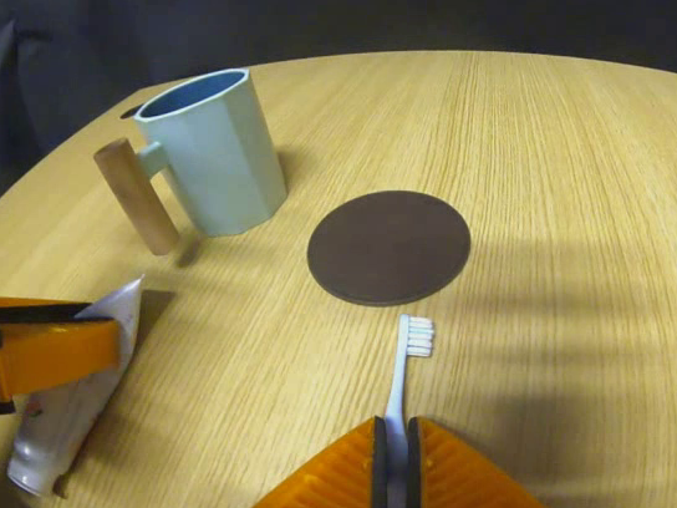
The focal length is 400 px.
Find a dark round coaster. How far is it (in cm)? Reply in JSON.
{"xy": [390, 242], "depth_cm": 21.1}
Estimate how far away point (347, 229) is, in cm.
22.1
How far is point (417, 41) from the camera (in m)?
0.465
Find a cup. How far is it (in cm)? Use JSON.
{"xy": [202, 121], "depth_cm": 16.8}
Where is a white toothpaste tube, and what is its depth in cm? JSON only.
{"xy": [74, 401], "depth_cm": 13.0}
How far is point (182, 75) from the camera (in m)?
0.582
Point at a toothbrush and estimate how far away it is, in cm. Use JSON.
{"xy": [417, 333], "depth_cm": 16.7}
